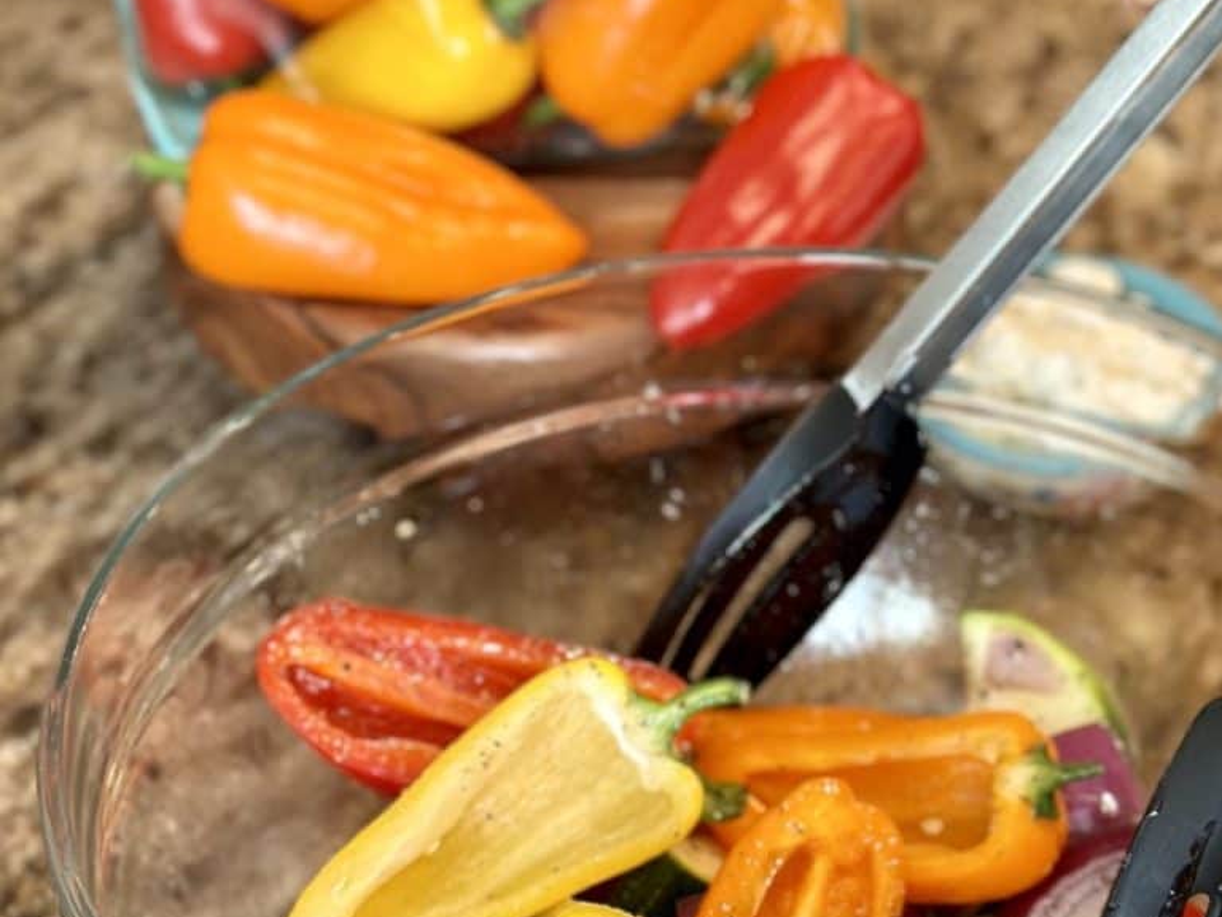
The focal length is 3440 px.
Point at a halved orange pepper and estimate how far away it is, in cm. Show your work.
Position in the image: (912, 780)
Endpoints: (688, 728), (1066, 830)
Size in pixels = √((1066 − 688)² + (830 − 728)²) = 392 px
Actual size ≈ 7.0 cm
Distance from the camera = focal length × actual size / size in pixels = 3440 × 7.0 / 392 = 61.4 cm
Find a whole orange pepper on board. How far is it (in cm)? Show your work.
Position in the image: (354, 207)
Endpoints: (139, 164), (586, 245)
Size in pixels = √((586 − 139)² + (245 − 164)²) = 454 px
Actual size ≈ 9.5 cm
Distance from the camera = focal length × actual size / size in pixels = 3440 × 9.5 / 454 = 72.0 cm
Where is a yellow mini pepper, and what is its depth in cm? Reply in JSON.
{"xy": [514, 815], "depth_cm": 58.0}
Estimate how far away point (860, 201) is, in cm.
74.5
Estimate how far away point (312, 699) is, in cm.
61.2
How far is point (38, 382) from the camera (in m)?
0.749
